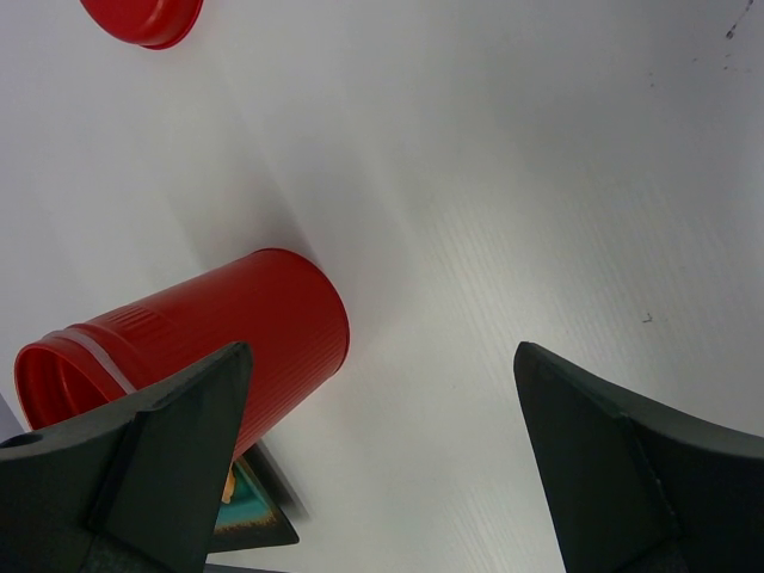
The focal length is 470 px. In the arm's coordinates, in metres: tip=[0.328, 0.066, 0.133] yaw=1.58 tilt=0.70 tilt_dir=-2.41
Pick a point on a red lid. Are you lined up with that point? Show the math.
Red lid: at (155, 24)
Where the gripper would land, going straight down: (496, 255)
Error right in the picture ≈ -0.210 m
Error up in the picture ≈ 0.124 m
Picture right, in the arm's axes = (cos(yaw), sin(yaw)) = (cos(1.58), sin(1.58)) = (-0.009, 1.000)
Picture up, in the arm's axes = (-sin(yaw), cos(yaw)) = (-1.000, -0.009)
Move = error right × picture right + error up × picture up = -0.210 × (-0.009, 1.000) + 0.124 × (-1.000, -0.009) = (-0.122, -0.211) m
Goal = tip + move = (0.328, 0.066) + (-0.122, -0.211) = (0.206, -0.145) m
Distance to move = √((-0.122)² + (-0.211)²) = 0.244 m
Lined up (within 0.02 m)? 0.244 ≥ 0.02, so no
